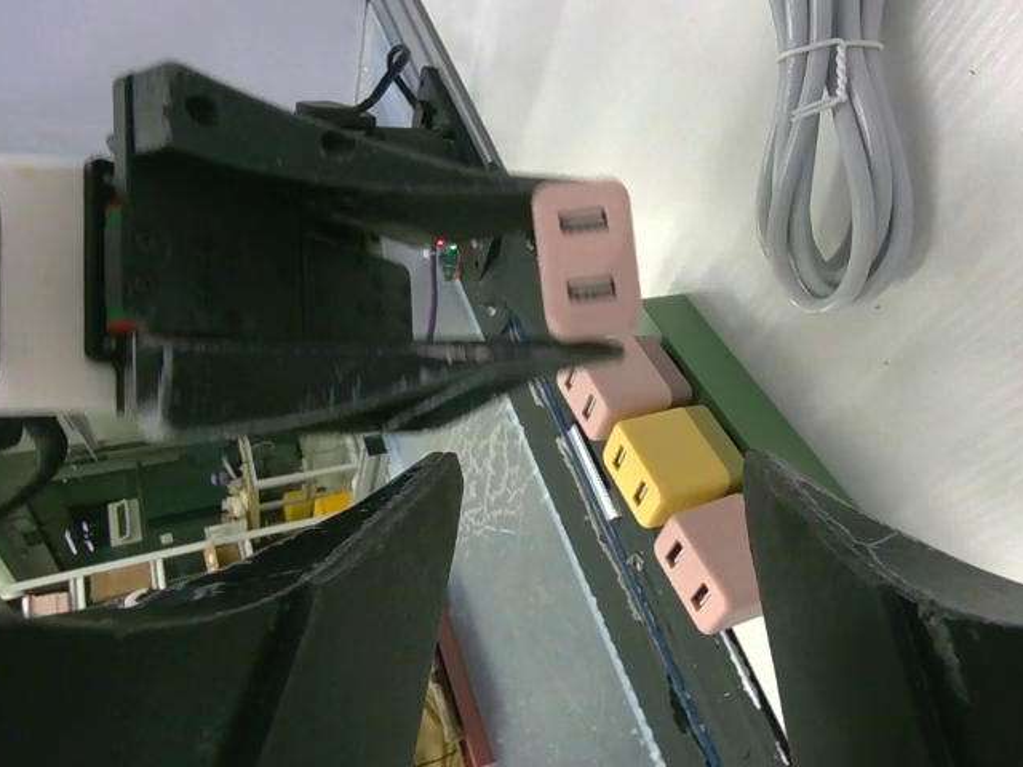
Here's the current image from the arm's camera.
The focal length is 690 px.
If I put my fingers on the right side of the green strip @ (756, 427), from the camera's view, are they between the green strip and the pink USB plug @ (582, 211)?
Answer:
No
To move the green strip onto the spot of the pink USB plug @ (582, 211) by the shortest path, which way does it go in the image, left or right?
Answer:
Left
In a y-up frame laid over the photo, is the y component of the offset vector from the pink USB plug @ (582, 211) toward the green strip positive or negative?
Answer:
Negative
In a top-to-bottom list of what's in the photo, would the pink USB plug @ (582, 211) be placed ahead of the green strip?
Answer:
Yes
